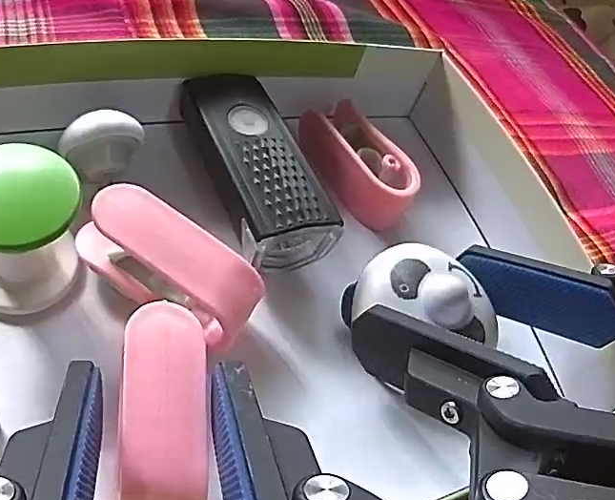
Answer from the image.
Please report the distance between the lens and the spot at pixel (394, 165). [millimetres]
195 millimetres.
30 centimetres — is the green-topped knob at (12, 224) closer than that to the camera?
Yes.
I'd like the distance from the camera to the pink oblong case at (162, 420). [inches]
4.4 inches.
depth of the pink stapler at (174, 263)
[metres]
0.134 metres.
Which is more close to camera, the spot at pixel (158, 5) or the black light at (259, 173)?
The black light at (259, 173).
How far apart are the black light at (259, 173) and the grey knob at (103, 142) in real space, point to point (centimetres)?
4.5 centimetres.
